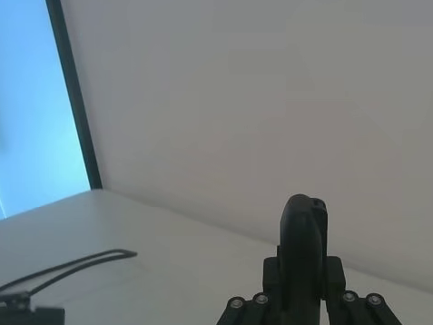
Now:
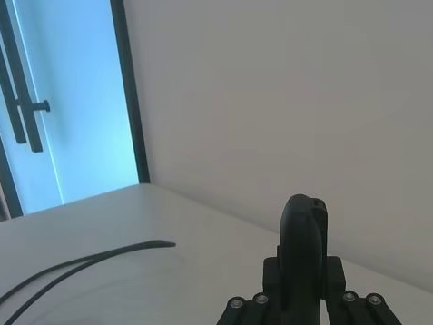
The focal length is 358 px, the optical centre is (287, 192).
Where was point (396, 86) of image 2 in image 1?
[335, 91]
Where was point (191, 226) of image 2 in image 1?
[149, 230]
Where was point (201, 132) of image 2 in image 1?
[153, 136]
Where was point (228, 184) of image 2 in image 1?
[184, 186]
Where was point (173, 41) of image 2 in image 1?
[118, 46]
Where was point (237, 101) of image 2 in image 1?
[188, 105]
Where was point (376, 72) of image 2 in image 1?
[317, 77]
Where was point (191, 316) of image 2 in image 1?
[157, 316]
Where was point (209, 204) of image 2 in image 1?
[165, 207]
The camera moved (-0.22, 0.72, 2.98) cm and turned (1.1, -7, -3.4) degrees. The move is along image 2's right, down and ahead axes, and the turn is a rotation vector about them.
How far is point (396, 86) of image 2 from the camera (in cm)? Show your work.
Same point in image 1: (335, 91)
Lens distortion: small
Corrected for the turn = (335, 91) rotated by (-1.1, 7, 3.4) degrees = (386, 100)
Shift in y = 100 - 86 = 14 px
Pixels from centre = 100 - 192 = -92 px
Depth = (focal length * move down - pixels from centre * move ahead) / shift = (358 * 0.72 - (-92) * 2.98) / 14 = (257.76 - (-274.16)) / 14 = 531.92 / 14 = 38.0 cm
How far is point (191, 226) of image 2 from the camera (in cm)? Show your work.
Same point in image 1: (149, 230)
Lens distortion: small
Corrected for the turn = (149, 230) rotated by (-1.1, 7, 3.4) degrees = (195, 229)
Shift in x = 195 - 191 = 4 px, too small to triangulate
Depth ~ 53.3 cm
